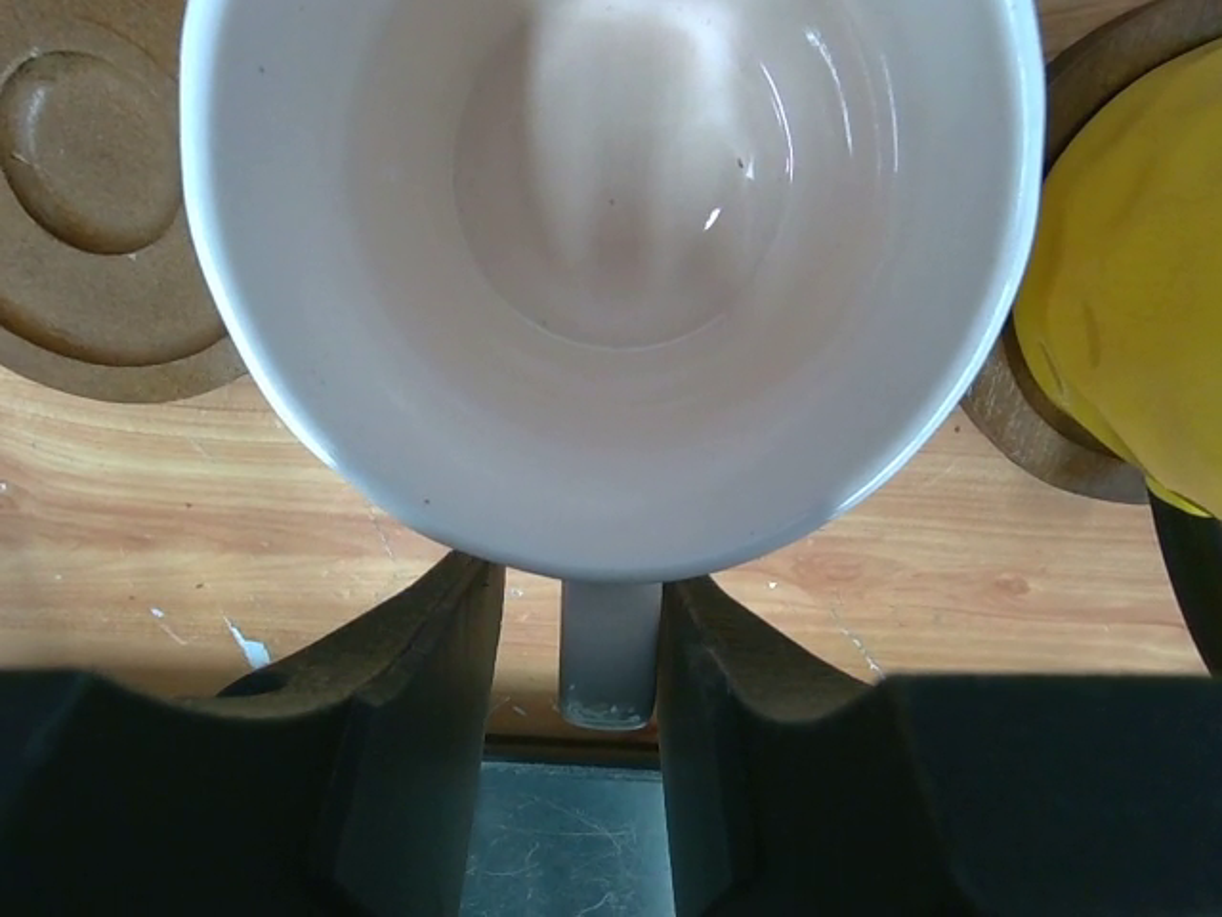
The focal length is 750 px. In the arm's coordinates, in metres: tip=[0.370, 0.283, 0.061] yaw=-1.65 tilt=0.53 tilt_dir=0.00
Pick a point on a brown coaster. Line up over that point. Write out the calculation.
Brown coaster: at (107, 314)
Going straight down, the gripper lands at: (573, 551)
Error right in the picture ≈ -0.111 m
Error up in the picture ≈ 0.041 m
Picture right, in the arm's axes = (cos(yaw), sin(yaw)) = (cos(-1.65), sin(-1.65)) = (-0.079, -0.997)
Picture up, in the arm's axes = (-sin(yaw), cos(yaw)) = (0.997, -0.079)
Move = error right × picture right + error up × picture up = -0.111 × (-0.079, -0.997) + 0.041 × (0.997, -0.079) = (0.050, 0.107) m
Target = tip + move = (0.370, 0.283) + (0.050, 0.107) = (0.420, 0.390) m
Length of the move = √(0.050² + 0.107²) = 0.118 m
Lined up already (within 0.02 m)? 0.118 ≥ 0.02, so no
